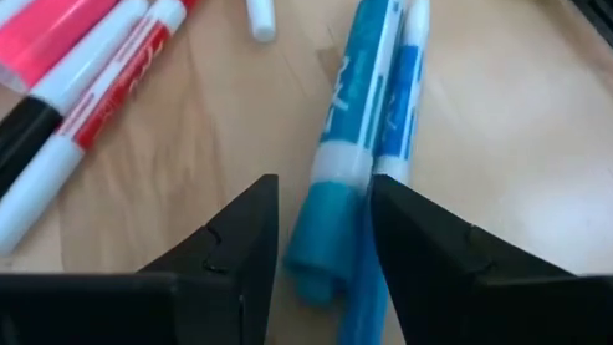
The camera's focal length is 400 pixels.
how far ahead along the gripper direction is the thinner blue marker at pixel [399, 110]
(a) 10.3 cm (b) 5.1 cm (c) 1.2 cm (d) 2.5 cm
(d)
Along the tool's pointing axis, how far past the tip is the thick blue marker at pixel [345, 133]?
1.0 cm
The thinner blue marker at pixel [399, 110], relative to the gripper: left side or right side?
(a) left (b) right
(b)
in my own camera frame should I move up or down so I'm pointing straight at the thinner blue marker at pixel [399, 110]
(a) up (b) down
(a)
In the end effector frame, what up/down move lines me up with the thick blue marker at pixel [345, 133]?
Up by 1.4 cm
